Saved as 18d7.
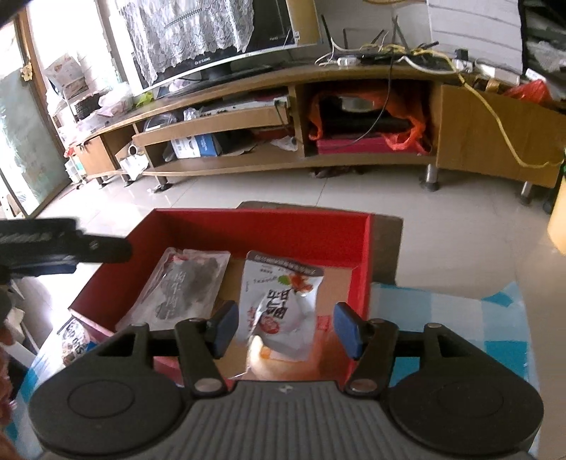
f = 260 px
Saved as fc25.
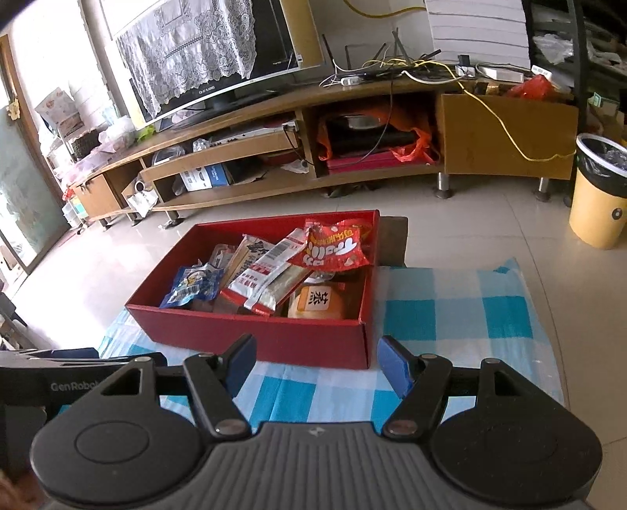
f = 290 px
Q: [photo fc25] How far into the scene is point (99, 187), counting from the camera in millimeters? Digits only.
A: 1216
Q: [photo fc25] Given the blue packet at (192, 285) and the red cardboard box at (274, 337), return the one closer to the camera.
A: red cardboard box
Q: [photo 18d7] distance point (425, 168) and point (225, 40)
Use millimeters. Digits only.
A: 859
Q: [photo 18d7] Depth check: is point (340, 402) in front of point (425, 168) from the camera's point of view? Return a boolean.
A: True
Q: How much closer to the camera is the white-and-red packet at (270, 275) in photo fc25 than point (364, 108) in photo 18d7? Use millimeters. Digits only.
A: 415
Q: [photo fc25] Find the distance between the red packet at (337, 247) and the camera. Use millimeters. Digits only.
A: 285
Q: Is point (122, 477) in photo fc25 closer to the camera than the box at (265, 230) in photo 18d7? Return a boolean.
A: True
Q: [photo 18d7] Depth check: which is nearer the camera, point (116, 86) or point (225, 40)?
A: point (225, 40)
